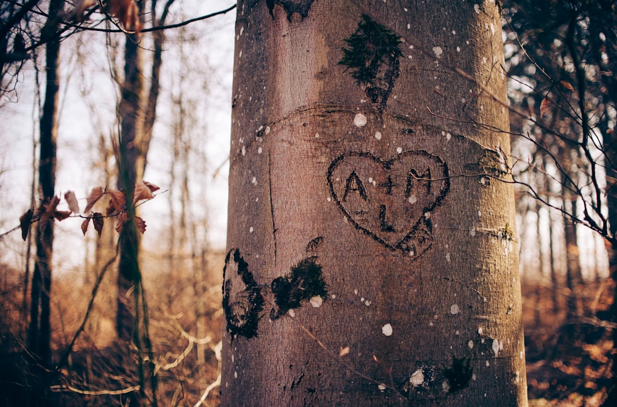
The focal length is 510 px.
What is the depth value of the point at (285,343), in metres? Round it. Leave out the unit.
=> 0.65
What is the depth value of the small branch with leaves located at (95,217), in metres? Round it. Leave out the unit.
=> 0.85
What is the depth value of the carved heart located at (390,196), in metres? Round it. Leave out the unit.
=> 0.66
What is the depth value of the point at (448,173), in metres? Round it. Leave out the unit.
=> 0.68
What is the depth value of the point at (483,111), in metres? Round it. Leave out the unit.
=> 0.73
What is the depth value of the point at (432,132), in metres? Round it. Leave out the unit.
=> 0.68
